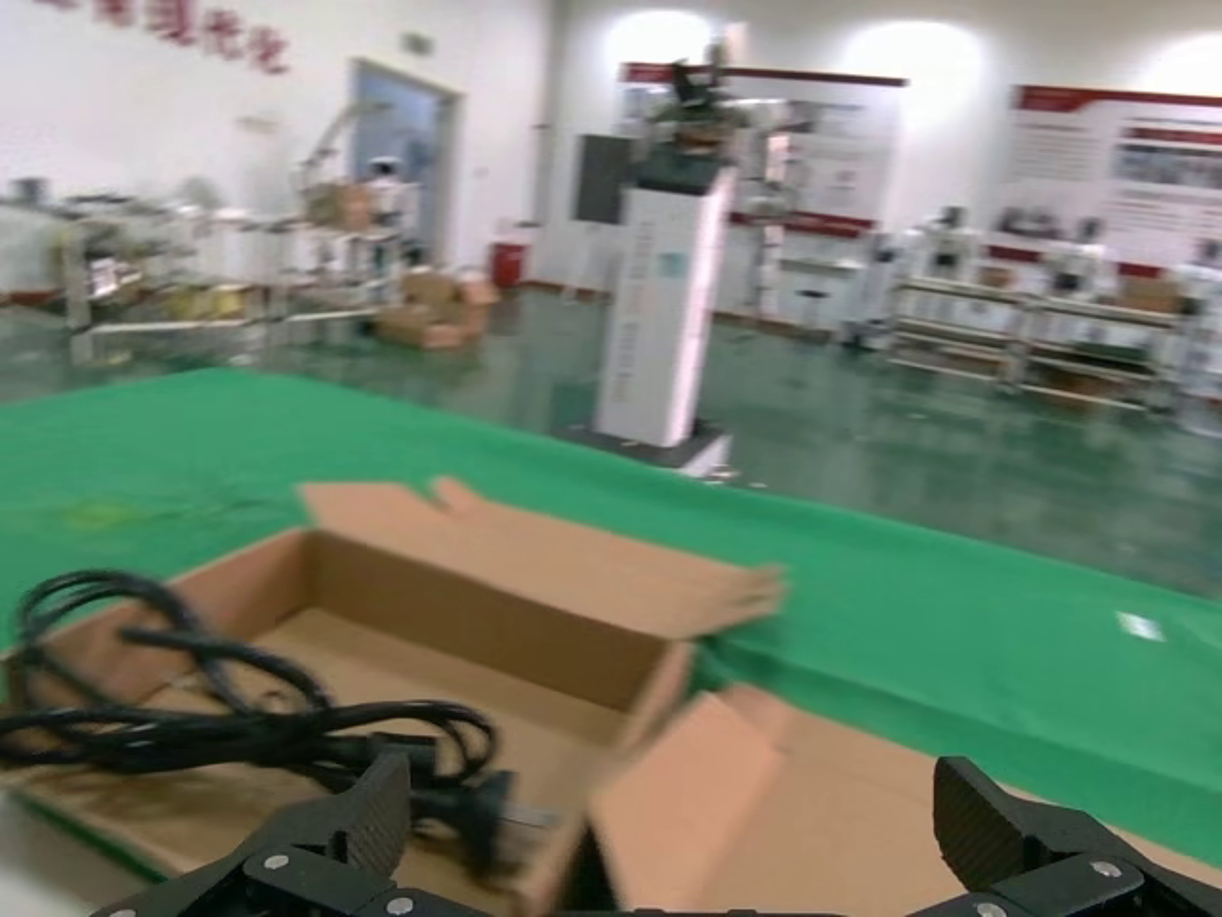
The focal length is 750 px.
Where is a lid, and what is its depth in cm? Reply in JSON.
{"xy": [631, 583], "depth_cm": 53.5}
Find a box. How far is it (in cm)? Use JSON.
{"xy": [524, 616], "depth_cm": 41.3}
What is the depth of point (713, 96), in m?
2.501
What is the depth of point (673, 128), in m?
2.509
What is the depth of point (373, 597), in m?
0.447
